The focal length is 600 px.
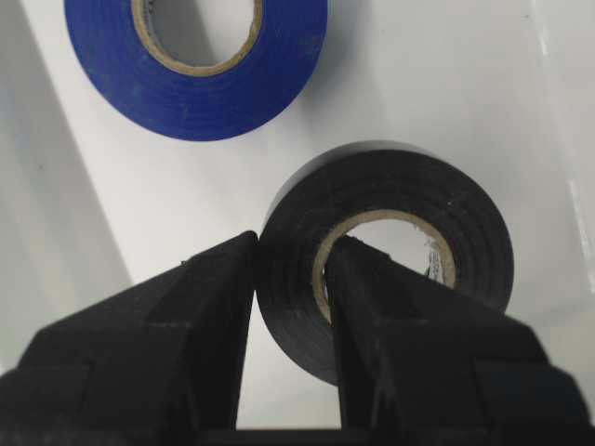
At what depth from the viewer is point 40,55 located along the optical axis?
0.19 meters

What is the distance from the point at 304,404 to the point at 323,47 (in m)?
0.13

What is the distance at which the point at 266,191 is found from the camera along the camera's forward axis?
206 mm

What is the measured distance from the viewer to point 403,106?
0.20 metres

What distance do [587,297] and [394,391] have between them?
174mm

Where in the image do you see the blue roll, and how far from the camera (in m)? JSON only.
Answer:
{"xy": [196, 84], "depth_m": 0.177}

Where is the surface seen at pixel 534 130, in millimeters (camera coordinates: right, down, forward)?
(84, -36, 209)

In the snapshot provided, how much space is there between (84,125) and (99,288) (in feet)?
0.18

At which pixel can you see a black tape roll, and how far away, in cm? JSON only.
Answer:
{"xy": [390, 181], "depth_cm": 14.3}

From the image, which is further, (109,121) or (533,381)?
(109,121)

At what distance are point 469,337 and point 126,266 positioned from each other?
0.15 meters

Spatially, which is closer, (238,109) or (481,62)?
(238,109)

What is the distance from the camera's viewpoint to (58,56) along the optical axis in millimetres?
191

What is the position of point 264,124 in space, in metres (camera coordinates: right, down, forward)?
(-0.009, -0.033, 0.182)

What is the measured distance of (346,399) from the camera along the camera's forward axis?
125 millimetres

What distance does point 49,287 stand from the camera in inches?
7.71

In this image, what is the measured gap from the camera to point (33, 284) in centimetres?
18.9

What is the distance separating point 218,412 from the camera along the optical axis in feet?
0.40
